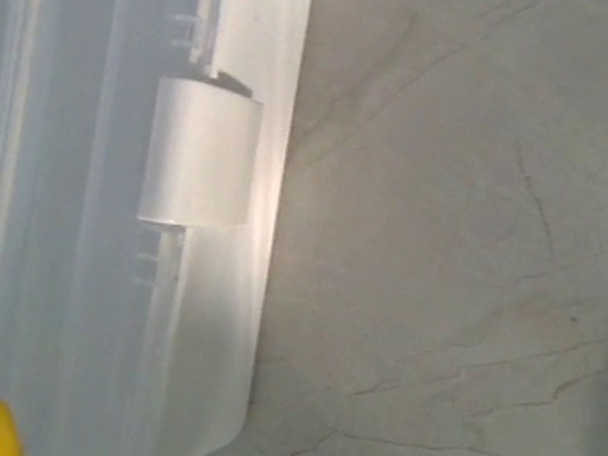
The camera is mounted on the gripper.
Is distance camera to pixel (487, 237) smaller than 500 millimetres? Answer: yes
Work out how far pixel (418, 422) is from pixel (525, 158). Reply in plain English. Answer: My estimate is 107 millimetres.
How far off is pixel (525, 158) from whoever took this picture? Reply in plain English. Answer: I'd estimate 228 millimetres.
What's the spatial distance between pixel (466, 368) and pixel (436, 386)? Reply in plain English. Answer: Estimated: 14 millimetres.
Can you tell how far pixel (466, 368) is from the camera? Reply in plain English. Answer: Estimated at 239 millimetres.
